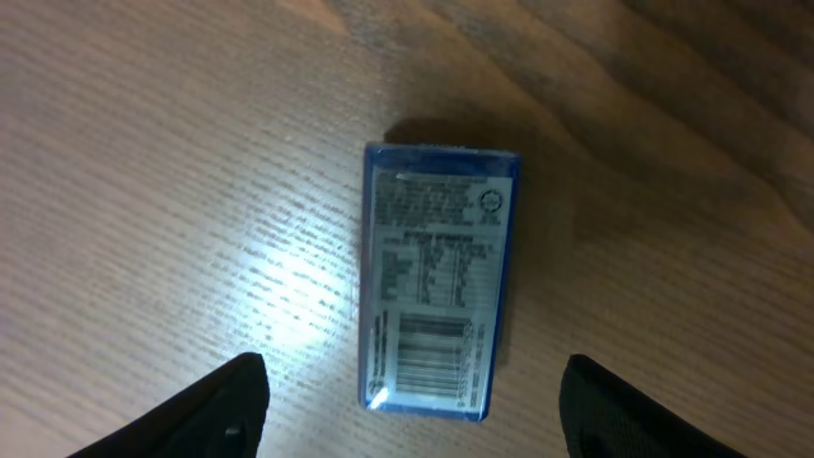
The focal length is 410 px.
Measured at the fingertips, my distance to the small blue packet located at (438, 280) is 0.027 meters.
